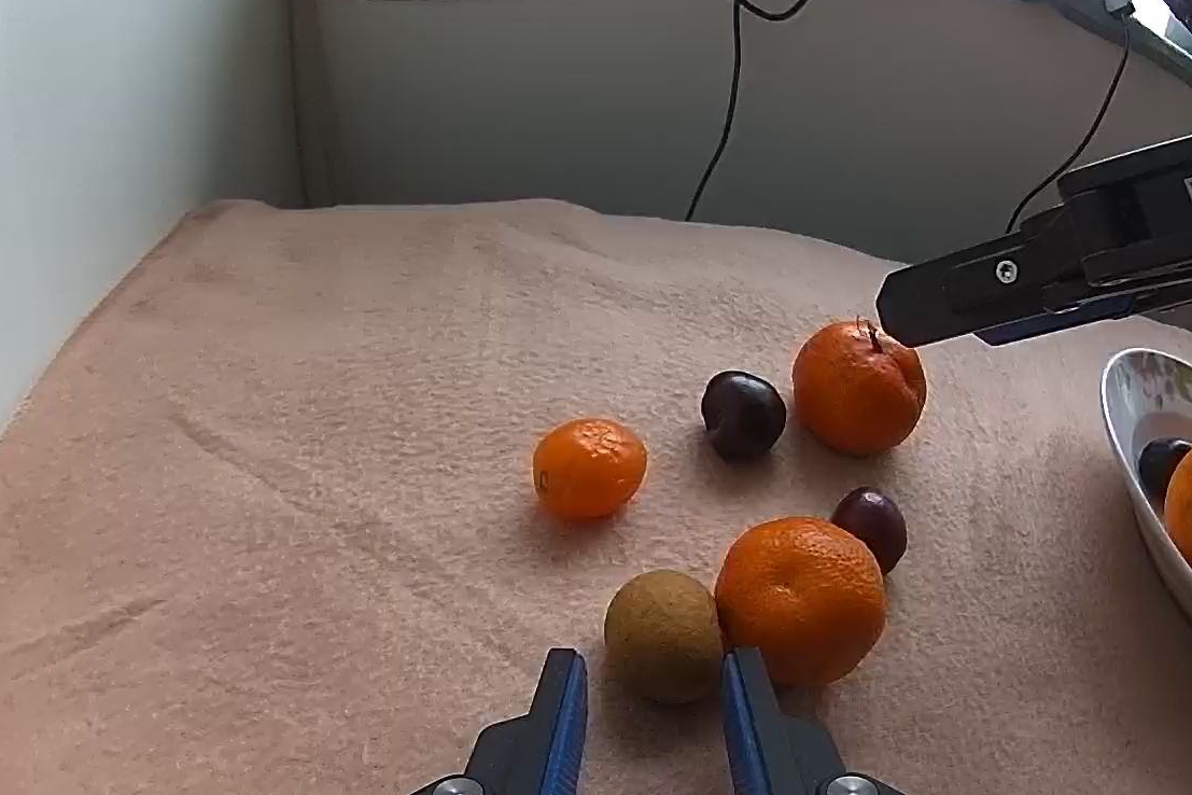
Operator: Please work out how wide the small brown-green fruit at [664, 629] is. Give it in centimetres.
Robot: Approx. 2 cm.
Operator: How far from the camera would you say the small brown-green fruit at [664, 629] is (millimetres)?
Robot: Approx. 126 mm.
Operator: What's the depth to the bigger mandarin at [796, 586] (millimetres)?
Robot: Approx. 129 mm.
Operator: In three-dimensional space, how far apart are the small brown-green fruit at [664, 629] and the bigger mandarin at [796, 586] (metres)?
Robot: Approx. 0.03 m.
